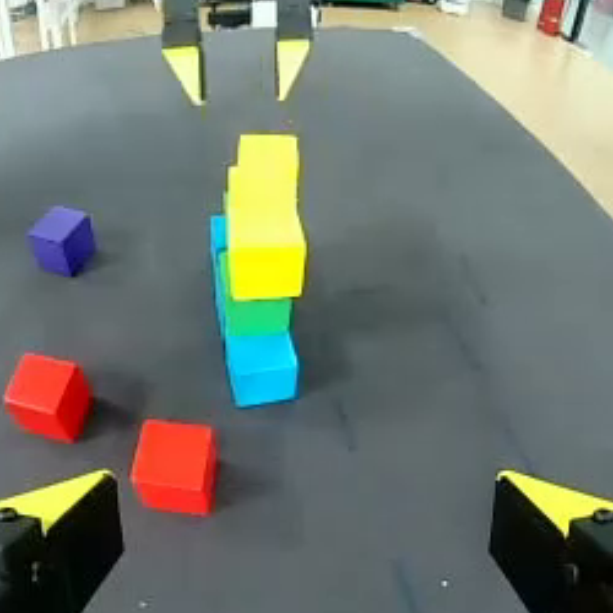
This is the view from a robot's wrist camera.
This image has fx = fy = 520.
Question: How do the red cube at (175, 457) and the green cube at (251, 317) compare, which is closer to the camera? Return JSON.
Answer: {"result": "red cube"}

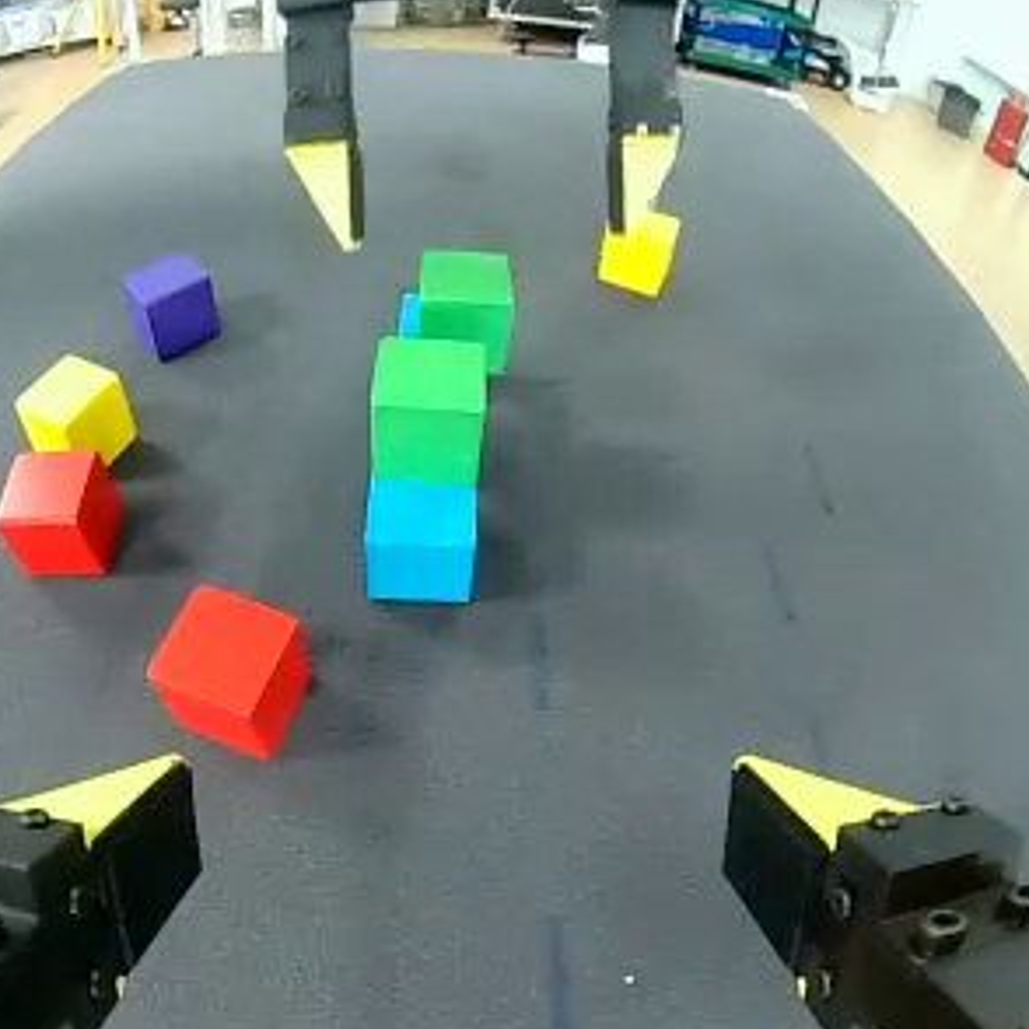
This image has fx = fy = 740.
Question: How do the yellow cube at (71, 411) and the purple cube at (173, 299) compare, which is closer to the camera? Return JSON.
Answer: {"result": "yellow cube"}

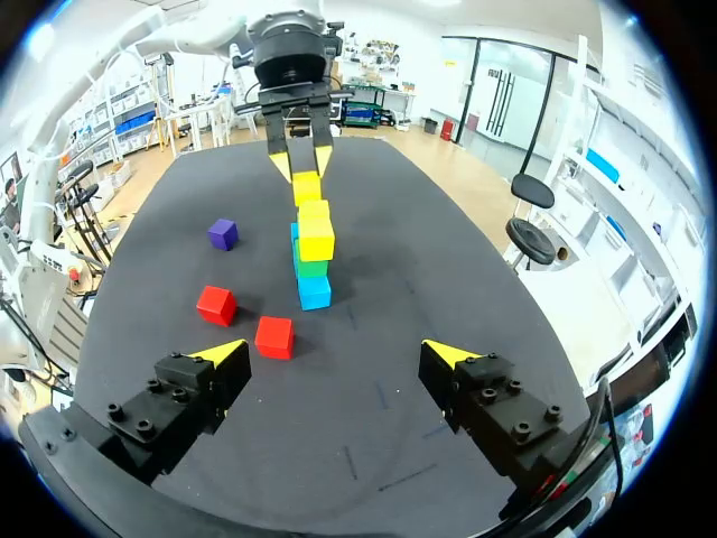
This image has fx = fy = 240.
Question: How do the blue cube at (315, 290) and the purple cube at (222, 234) compare, which is closer to the camera? Return JSON.
Answer: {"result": "blue cube"}

